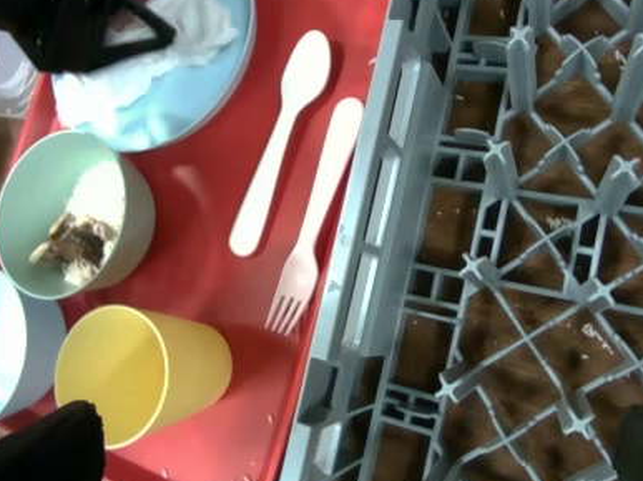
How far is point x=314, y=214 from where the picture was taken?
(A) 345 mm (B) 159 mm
(A) 345 mm

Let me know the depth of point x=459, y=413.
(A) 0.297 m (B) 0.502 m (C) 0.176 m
(A) 0.297 m

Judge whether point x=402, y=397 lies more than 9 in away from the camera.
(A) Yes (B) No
(A) Yes

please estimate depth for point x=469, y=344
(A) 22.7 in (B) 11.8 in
(B) 11.8 in

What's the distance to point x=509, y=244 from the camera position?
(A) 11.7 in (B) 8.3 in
(A) 11.7 in

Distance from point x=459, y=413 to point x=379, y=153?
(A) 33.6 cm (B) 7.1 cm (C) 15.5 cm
(C) 15.5 cm

